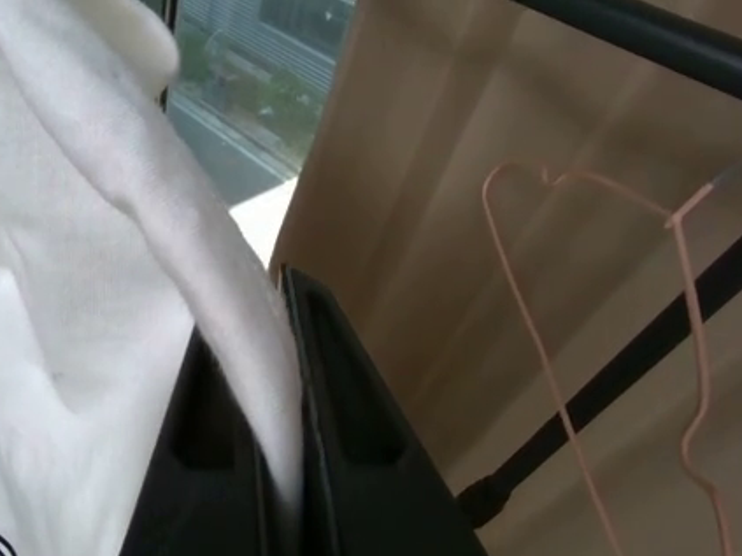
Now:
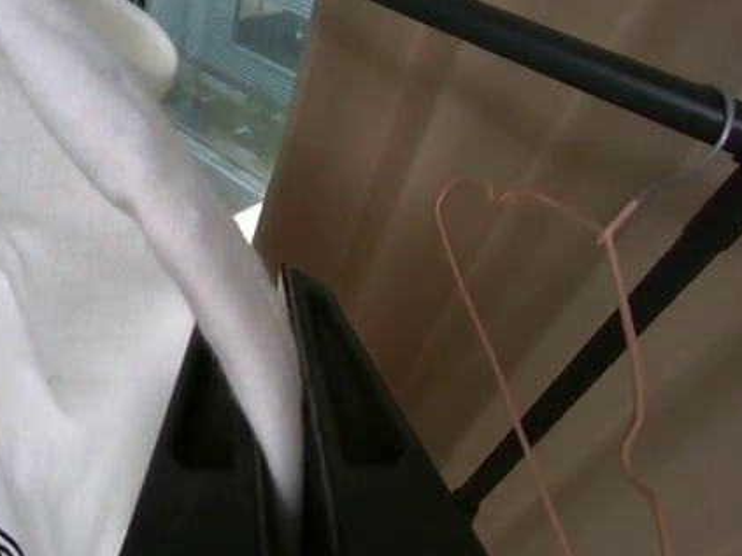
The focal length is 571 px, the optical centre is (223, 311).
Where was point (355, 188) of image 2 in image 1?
[395, 169]
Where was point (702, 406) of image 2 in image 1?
out of view
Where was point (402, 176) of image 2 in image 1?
[447, 156]
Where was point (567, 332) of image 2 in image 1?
[614, 320]
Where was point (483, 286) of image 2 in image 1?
[526, 272]
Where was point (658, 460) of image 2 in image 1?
[704, 454]
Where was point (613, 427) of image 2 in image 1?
[656, 418]
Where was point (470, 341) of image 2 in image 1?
[510, 327]
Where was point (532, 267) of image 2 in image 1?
[580, 253]
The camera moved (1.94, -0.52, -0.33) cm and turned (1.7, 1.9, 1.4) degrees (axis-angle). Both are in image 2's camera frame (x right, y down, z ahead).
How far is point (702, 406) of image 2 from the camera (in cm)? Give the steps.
In image 1: out of view, so can't triangulate
Depth by eye ≈ 52.4 cm
